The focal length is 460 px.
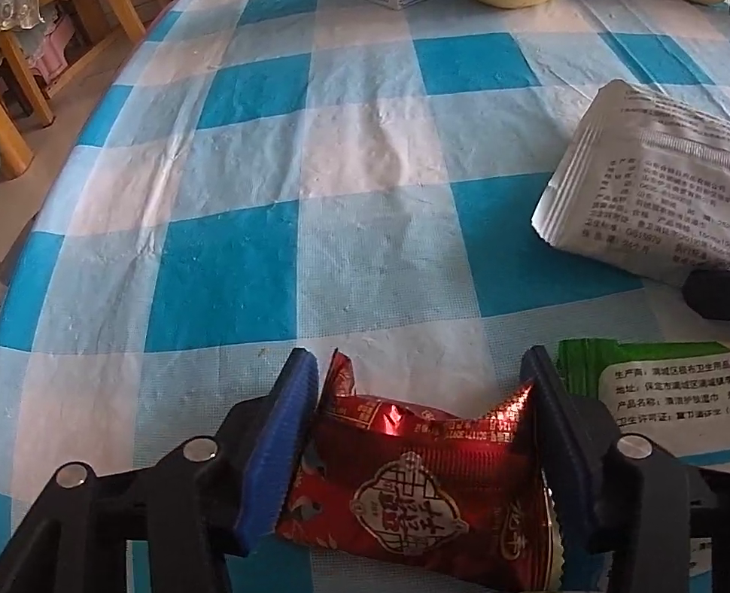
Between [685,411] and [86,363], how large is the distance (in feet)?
0.609

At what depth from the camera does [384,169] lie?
17.3 centimetres

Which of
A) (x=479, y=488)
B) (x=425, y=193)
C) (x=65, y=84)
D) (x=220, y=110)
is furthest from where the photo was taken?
(x=65, y=84)

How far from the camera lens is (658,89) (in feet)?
0.593

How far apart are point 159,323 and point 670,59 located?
0.287 meters

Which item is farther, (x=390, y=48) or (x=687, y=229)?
(x=390, y=48)

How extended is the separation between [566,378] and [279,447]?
78 millimetres

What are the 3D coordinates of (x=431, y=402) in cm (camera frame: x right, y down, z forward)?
(1.8, 3.0, 12.5)

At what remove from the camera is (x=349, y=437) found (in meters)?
0.100

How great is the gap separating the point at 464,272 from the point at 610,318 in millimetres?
49

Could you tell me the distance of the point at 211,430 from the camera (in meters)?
0.128

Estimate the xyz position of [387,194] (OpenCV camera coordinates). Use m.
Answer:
(0.008, -0.037, 0.166)

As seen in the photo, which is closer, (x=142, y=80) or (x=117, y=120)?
(x=117, y=120)

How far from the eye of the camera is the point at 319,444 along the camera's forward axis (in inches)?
4.08

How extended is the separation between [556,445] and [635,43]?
245 mm

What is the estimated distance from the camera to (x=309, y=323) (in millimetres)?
143

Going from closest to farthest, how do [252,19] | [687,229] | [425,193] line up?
1. [687,229]
2. [425,193]
3. [252,19]

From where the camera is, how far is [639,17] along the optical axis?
22.2cm

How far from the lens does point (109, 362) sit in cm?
14.4

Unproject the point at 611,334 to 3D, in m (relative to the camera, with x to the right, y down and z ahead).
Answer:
(0.074, 0.013, 0.126)

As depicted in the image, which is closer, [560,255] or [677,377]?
[677,377]

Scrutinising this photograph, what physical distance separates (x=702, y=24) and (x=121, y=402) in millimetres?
393

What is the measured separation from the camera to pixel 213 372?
0.138 meters
